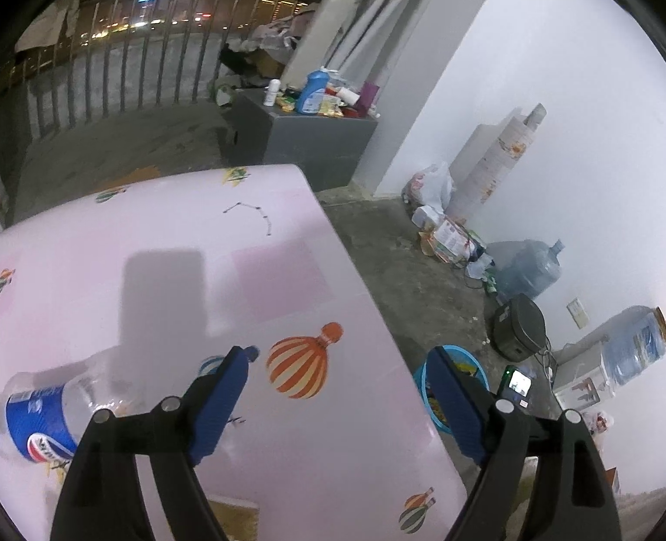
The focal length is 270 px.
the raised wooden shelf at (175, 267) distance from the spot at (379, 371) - Not found.
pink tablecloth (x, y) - (169, 295)
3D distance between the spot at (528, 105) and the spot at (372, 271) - 1308 mm.
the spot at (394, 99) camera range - 1063 mm.
